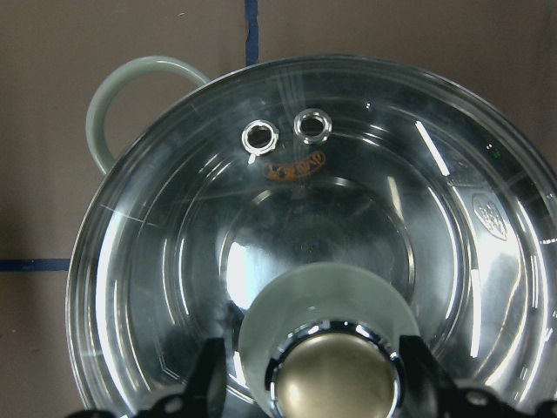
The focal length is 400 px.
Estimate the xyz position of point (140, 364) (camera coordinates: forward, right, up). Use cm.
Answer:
(19.1, -6.8, -7.5)

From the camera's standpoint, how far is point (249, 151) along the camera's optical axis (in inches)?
7.89

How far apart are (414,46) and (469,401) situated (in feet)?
0.871

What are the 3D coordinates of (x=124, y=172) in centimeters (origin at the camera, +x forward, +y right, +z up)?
(18.5, -7.3, 1.5)

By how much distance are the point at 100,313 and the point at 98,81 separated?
202 mm

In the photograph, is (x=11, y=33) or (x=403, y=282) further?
(x=11, y=33)

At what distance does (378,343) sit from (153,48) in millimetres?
278

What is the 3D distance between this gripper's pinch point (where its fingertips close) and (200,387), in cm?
5.5

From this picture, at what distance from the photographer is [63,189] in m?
0.320

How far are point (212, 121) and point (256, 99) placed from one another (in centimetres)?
2.3

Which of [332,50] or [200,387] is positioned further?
[332,50]

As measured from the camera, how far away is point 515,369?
7.75 inches

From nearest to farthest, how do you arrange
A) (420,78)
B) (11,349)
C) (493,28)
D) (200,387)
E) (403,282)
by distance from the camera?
(200,387) → (420,78) → (403,282) → (493,28) → (11,349)

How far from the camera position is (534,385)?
0.621 ft

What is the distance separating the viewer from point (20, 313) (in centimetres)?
33.0

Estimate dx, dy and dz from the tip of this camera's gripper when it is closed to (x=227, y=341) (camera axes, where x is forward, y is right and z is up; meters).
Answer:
(0.051, -0.040, -0.011)

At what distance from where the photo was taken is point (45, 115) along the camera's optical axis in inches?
12.42

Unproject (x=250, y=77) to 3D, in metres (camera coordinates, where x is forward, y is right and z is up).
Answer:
(0.181, -0.015, 0.058)

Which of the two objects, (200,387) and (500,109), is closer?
(200,387)

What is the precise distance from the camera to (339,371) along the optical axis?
0.404ft

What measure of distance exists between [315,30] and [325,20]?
0.43 inches

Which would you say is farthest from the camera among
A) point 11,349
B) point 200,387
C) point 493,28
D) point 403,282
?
point 11,349

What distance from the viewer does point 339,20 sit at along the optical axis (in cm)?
30.2

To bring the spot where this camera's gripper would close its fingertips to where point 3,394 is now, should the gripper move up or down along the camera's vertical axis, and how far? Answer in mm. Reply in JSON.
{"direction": "down", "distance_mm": 99}

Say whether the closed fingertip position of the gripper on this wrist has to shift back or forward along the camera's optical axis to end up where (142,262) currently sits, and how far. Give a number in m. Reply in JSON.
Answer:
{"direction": "forward", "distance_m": 0.038}

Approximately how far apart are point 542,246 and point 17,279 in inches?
14.48

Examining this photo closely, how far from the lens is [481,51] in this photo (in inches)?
11.81
